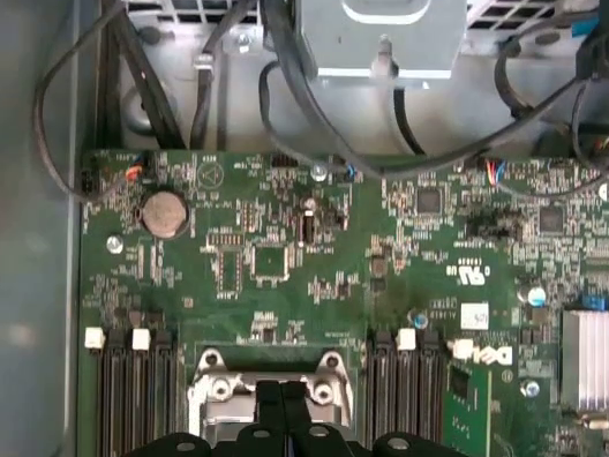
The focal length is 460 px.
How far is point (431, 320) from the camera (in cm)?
21.2
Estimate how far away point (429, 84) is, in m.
0.142
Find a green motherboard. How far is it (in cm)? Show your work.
Pixel: (438, 282)
Edge pixels: (80, 310), (563, 323)
Apparent size = sqrt((563 - 80)**2 + (323 - 310)**2) = 483 px
Actual size ~ 22.6 cm
Distance from the camera = focal length * actual size / apparent size = 460 * 22.6 / 483 = 21.5 cm
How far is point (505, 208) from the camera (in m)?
0.213
